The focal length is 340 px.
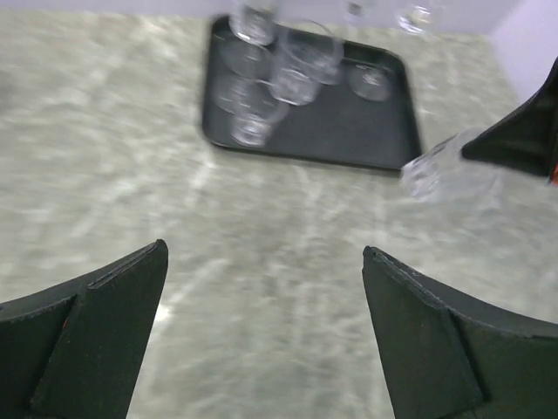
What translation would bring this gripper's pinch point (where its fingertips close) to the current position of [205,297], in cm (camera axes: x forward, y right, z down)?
(23.8, -7.6, 7.9)

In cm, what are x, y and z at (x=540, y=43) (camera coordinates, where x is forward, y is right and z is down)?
(65.4, 50.9, -32.5)

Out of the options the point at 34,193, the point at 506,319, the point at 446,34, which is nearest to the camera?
the point at 506,319

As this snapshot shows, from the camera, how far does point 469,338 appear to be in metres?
0.066

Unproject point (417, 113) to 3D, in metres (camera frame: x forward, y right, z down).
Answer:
(0.588, 0.241, -0.171)

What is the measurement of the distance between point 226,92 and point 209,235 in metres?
0.216

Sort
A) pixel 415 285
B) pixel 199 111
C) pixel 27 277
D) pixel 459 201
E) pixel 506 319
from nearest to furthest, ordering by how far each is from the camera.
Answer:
pixel 506 319, pixel 415 285, pixel 27 277, pixel 199 111, pixel 459 201

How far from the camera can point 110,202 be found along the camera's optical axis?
398mm

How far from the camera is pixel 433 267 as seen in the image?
18.97 inches

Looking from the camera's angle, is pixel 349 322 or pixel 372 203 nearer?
pixel 349 322

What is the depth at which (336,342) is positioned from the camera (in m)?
0.408

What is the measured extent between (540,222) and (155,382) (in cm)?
63.2

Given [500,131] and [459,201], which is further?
[459,201]

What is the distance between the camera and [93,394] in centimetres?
9.2

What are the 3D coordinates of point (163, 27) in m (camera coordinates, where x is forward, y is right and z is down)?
(0.512, -0.173, -0.278)

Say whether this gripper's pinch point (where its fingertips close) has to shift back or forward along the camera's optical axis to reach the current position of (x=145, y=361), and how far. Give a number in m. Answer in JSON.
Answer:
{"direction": "forward", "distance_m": 0.199}

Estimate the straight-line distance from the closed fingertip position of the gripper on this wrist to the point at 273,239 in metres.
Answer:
0.285

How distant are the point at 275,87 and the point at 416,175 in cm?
26.9

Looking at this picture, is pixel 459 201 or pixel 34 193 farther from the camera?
pixel 459 201

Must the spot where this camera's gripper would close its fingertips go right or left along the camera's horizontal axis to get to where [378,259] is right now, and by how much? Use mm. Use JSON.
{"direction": "right", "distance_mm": 44}

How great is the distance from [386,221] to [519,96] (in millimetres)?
462

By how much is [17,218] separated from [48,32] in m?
0.267

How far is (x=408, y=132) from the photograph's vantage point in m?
0.554

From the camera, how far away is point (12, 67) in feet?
1.399

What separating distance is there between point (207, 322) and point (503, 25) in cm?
83.1

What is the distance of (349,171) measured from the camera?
19.86 inches

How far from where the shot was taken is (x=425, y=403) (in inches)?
3.40
